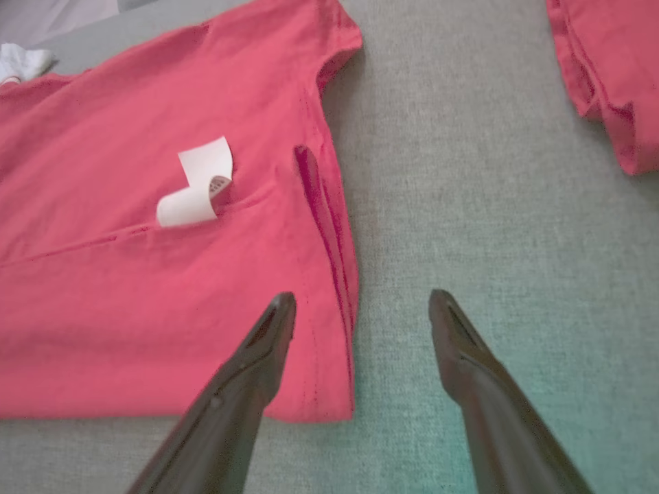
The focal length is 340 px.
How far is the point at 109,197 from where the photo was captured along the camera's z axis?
0.19m

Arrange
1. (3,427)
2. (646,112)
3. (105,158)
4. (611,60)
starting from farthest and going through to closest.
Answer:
(105,158), (3,427), (611,60), (646,112)

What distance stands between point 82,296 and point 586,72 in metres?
0.25

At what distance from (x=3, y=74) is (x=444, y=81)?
394 millimetres

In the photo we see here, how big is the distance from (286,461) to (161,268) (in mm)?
99

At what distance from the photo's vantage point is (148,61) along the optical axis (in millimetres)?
228

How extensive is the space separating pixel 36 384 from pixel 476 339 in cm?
19.0

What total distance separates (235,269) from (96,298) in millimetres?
70

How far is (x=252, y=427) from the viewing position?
7.1 cm

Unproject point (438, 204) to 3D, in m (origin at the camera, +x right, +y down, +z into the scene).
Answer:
(0.046, -0.018, 0.141)

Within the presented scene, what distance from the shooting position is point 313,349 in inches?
4.85

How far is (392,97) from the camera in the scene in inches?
6.87

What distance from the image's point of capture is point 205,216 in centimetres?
15.4

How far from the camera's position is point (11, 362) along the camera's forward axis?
6.41 inches

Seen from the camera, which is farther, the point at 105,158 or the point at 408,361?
the point at 105,158

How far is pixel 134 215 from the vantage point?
0.17 m

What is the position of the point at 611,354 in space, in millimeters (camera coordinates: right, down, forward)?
(95, 36, 103)

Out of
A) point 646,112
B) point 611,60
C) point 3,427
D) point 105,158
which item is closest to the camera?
point 646,112

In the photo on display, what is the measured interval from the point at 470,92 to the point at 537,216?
0.07 metres

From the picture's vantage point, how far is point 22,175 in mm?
221

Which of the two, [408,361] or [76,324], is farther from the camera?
[76,324]

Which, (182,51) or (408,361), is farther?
(182,51)

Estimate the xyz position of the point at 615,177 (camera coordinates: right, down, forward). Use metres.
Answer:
(0.115, -0.029, 0.127)
